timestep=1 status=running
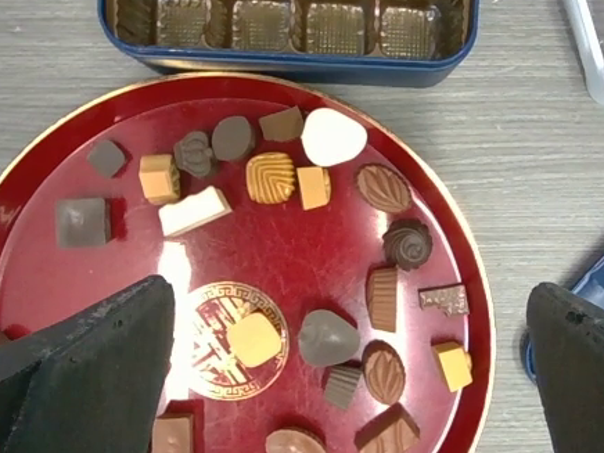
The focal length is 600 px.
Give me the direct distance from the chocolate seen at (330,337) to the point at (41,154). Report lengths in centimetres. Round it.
19 centimeters
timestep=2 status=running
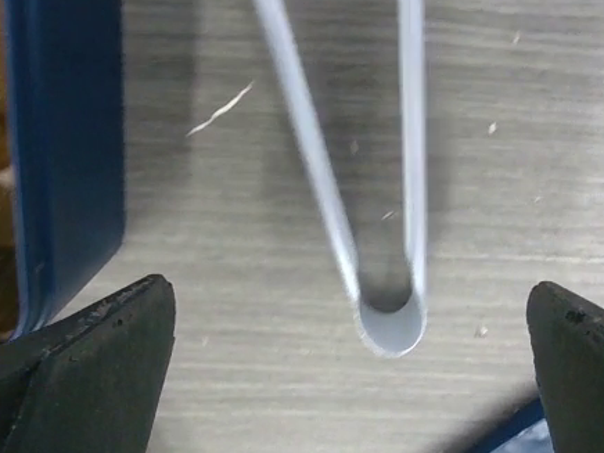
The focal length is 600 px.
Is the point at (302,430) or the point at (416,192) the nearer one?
The point at (416,192)
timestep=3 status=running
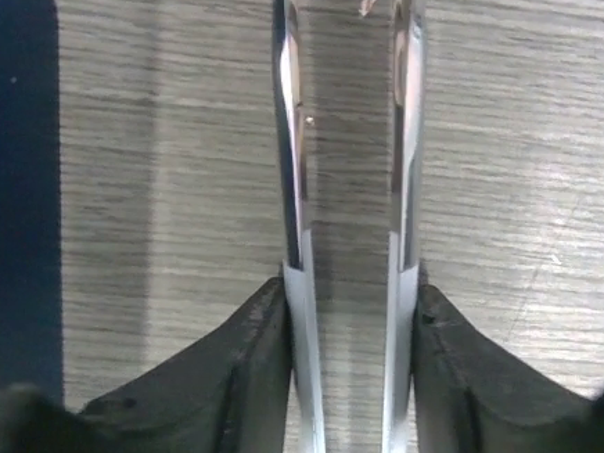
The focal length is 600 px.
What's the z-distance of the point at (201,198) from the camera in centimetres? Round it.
15 centimeters
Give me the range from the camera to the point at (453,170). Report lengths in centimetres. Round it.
14 centimeters
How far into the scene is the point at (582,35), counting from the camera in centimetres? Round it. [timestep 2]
17 centimeters
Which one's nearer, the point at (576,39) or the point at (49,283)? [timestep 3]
The point at (576,39)
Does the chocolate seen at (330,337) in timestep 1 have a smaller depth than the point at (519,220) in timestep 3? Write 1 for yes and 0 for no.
0
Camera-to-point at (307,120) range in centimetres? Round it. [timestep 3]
14 centimeters
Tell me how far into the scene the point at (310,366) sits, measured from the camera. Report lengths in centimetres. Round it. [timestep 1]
33 centimeters
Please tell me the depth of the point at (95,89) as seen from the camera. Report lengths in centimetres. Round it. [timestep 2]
17 centimeters
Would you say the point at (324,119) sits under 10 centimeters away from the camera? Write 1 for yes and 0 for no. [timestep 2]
0
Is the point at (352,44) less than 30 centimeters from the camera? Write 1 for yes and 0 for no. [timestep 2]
1
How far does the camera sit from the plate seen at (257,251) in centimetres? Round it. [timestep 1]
35 centimeters
